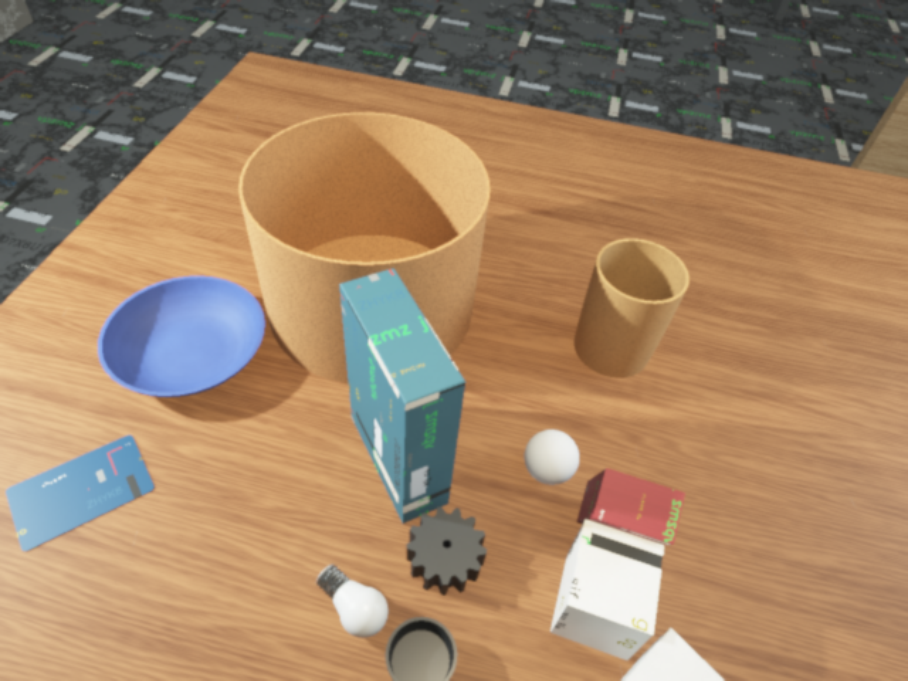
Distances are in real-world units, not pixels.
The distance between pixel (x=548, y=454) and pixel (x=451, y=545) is 3.6 inches.
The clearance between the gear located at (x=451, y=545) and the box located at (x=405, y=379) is 0.3 inches.
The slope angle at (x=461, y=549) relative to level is 0°.
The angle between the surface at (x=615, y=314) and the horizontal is 89°.
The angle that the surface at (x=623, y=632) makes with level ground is 89°.
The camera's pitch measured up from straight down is 40°.
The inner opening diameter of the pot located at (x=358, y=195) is 7.1 inches.
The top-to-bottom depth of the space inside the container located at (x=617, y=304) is 3.7 inches.
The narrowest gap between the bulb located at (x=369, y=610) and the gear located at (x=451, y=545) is 1.0 inches.
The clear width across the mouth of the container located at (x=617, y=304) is 2.7 inches.
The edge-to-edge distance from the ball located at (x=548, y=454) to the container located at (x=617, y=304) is 3.5 inches.
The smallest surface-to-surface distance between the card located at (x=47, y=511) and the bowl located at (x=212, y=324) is 1.3 inches.
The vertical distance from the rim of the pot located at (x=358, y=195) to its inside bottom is 5.2 inches.
